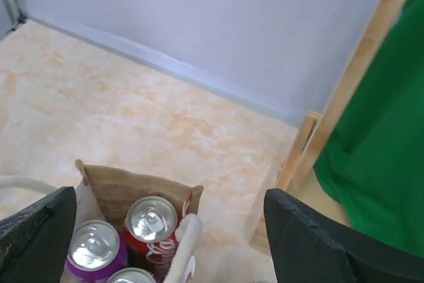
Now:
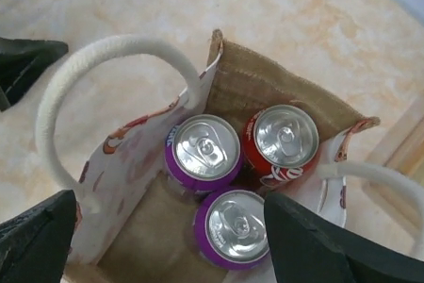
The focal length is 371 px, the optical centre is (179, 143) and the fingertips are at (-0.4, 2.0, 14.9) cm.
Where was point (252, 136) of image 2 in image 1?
[128, 227]
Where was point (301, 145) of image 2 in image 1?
[165, 221]
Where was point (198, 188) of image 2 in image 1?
[95, 278]
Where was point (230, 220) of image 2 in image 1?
out of view
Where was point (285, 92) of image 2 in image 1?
[142, 188]
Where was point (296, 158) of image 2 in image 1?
[164, 232]
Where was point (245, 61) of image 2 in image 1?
[104, 175]
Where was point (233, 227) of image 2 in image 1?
out of view
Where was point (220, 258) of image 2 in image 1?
out of view
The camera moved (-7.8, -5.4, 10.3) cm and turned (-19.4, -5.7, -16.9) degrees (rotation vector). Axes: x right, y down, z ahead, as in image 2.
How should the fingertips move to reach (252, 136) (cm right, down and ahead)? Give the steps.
Match in image 1: (128, 227)
Lens distortion: small
Without the rotation = (128, 227) rotated by (19.4, 5.7, 16.9) degrees = (162, 89)
Shift in x = 162 − 252 = -90 px
Pixels from centre = 162 − 179 = -17 px
Depth = (focal length × move right − pixels from centre × move ahead) ÷ shift = (371 × (-7.8) − (-17) × 10.3) ÷ (-90) = (-2893.8 − (-175.1)) ÷ (-90) = -2718.7 ÷ (-90) = 30.2 cm
Right of the camera = (x − centre x) × depth ÷ focal length = (252 − 179) × 30.2 ÷ 371 = 5.9 cm
Down from the camera = (y − centre y) × depth ÷ focal length = (136 − 143) × 30.2 ÷ 371 = -0.6 cm
Offset = (right, down, depth) − fingertips = (5.9, -0.6, 30.2) − (-0.4, 2.0, 14.9) = (6.3, -2.6, 15.3) cm
Would closing now pinch that exact spot? no
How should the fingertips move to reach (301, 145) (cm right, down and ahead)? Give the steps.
Match in image 1: (165, 221)
Lens distortion: small
Without the rotation = (165, 221) rotated by (19.4, 5.7, 16.9) degrees = (198, 94)
Shift in x = 198 − 301 = -103 px
Pixels from centre = 198 − 179 = 19 px
Depth = (focal length × move right − pixels from centre × move ahead) ÷ shift = (371 × (-7.8) − 19 × 10.3) ÷ (-103) = (-2893.8 − 195.7) ÷ (-103) = -3089.5 ÷ (-103) = 30.0 cm
Right of the camera = (x − centre x) × depth ÷ focal length = (301 − 179) × 30.0 ÷ 371 = 9.9 cm
Down from the camera = (y − centre y) × depth ÷ focal length = (145 − 143) × 30.0 ÷ 371 = 0.2 cm
Offset = (right, down, depth) − fingertips = (9.9, 0.2, 30.0) − (-0.4, 2.0, 14.9) = (10.3, -1.8, 15.1) cm
Would closing now pinch that exact spot? no
